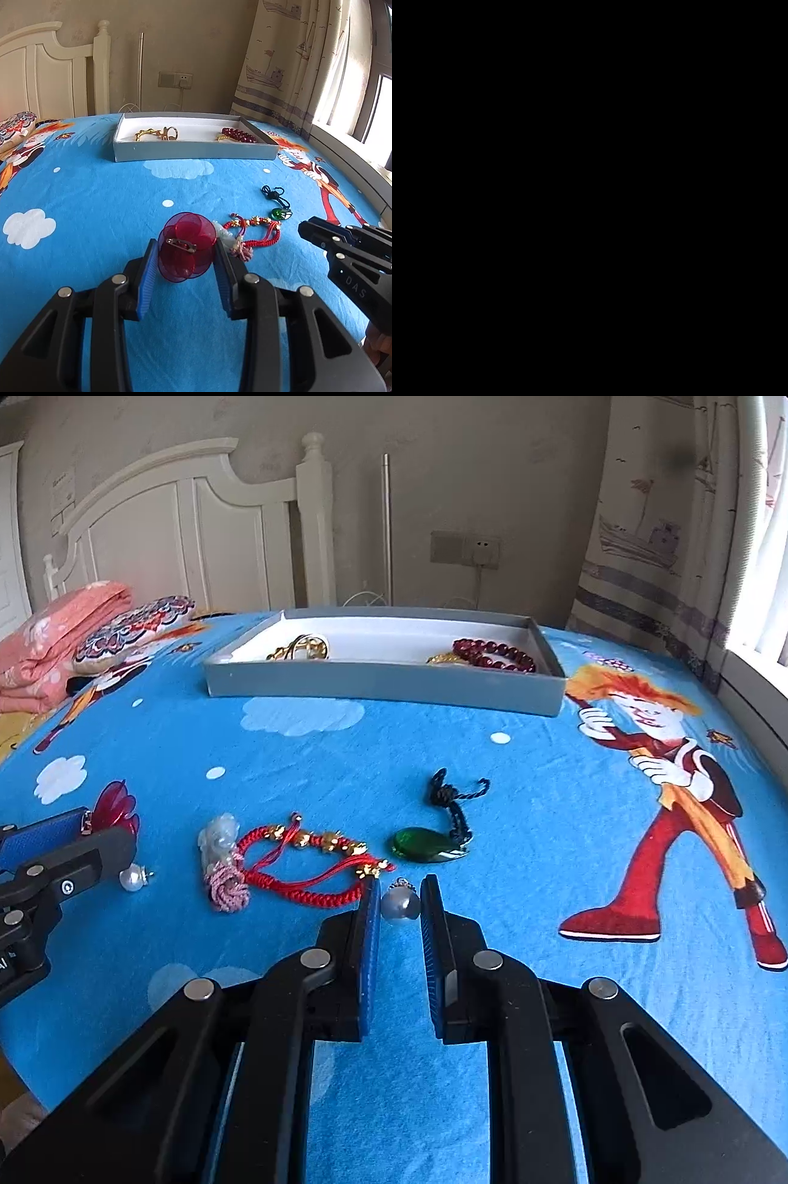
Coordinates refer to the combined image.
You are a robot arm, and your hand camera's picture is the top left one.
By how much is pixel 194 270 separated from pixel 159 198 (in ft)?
0.390

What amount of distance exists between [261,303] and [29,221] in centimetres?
23.5

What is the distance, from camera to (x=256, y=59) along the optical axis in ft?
1.934

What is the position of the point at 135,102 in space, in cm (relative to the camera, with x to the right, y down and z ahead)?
(-30.3, -47.7, 82.5)

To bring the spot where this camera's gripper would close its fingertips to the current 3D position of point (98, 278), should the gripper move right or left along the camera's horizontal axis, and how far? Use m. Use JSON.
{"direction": "left", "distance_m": 0.071}

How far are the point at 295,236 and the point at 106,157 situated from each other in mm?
289

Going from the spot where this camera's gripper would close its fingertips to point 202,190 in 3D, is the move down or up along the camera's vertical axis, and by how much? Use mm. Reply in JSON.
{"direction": "up", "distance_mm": 44}

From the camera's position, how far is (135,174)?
240 mm

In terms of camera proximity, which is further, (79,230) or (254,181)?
(254,181)

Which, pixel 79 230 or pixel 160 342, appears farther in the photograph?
pixel 79 230

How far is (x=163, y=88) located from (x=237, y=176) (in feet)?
2.699

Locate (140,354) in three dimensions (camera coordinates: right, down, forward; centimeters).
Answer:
(-3.6, 10.8, 8.8)

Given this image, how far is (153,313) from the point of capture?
11.5 cm

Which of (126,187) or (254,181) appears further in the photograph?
(254,181)

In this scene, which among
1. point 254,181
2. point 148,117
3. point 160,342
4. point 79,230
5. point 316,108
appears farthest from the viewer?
point 316,108

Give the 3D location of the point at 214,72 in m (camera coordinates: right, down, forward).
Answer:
(0.105, -0.662, 0.837)

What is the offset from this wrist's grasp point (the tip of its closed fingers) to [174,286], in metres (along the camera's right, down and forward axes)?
(-0.009, 0.035, 0.005)

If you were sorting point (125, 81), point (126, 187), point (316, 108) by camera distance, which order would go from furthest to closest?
point (125, 81), point (316, 108), point (126, 187)

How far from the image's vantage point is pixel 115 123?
374 millimetres

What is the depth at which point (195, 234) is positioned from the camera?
0.373ft

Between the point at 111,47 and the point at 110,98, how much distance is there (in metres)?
0.292

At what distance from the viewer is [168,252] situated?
10.9 centimetres

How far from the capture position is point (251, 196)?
23.6 cm

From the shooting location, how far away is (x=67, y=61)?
22.55 inches

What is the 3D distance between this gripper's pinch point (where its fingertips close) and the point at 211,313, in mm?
57

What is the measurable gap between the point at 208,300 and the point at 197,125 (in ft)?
1.236

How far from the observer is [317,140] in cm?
46.8
